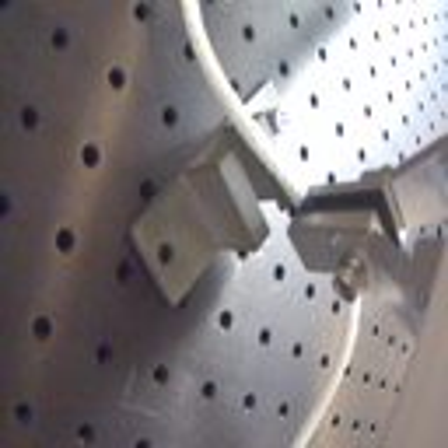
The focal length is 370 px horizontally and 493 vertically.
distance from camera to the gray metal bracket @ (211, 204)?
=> around 140 millimetres
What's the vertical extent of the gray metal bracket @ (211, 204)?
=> around 29 millimetres
